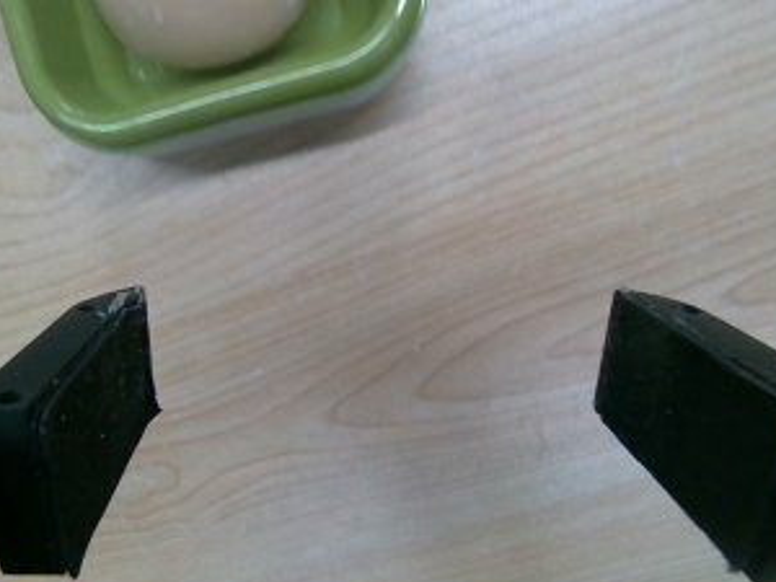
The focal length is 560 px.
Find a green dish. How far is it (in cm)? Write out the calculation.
Pixel: (47, 60)
Edge pixels: (21, 77), (389, 77)
Span in the image = 389 − 21 = 368 px
Real span ≈ 8.2 cm
Distance from the camera = focal length × real span / span in the image = 560 × 8.2 / 368 = 12.5 cm
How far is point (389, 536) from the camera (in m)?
0.178
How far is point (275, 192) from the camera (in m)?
0.161
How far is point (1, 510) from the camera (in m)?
0.068
